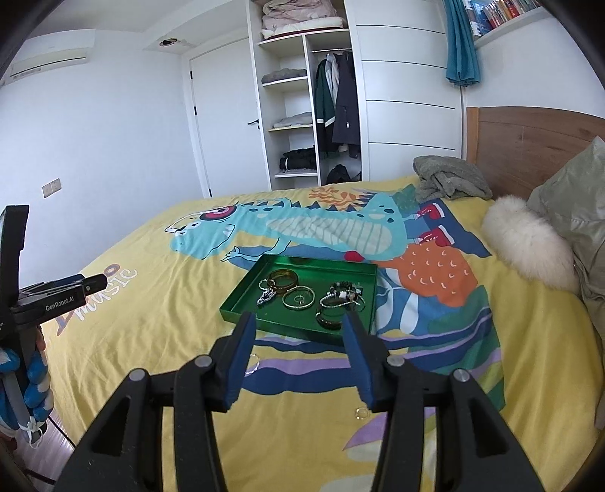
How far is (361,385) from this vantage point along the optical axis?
75 millimetres

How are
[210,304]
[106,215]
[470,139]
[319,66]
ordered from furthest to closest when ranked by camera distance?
[106,215]
[319,66]
[470,139]
[210,304]

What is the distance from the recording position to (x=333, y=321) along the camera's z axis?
16.75 inches

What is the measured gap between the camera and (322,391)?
0.31 metres

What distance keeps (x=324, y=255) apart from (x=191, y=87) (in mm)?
2602

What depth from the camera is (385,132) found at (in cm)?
130.5

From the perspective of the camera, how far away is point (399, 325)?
1.271ft

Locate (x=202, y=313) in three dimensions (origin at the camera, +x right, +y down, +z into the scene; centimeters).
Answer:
(-21.9, 13.3, 48.2)

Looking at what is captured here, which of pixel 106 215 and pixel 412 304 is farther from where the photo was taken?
pixel 106 215

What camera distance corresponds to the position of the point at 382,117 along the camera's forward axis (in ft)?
4.12

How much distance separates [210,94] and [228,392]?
107.16 inches

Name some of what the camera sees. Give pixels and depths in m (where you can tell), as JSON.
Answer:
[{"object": "green tray", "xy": [242, 298], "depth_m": 0.515}, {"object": "beaded bracelet", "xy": [346, 290]}, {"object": "dark bangle", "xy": [326, 322]}, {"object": "gold ring", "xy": [360, 413]}, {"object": "brown bangle", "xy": [283, 279]}, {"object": "thin gold hoop", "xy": [298, 297]}]

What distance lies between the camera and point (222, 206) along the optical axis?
46.31 inches

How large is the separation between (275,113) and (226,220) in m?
1.24

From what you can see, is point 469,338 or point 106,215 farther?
point 106,215

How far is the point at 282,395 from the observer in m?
0.31

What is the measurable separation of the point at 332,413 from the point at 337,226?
1.945ft

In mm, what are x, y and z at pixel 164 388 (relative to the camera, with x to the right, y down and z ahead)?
(-48, 48, 63)
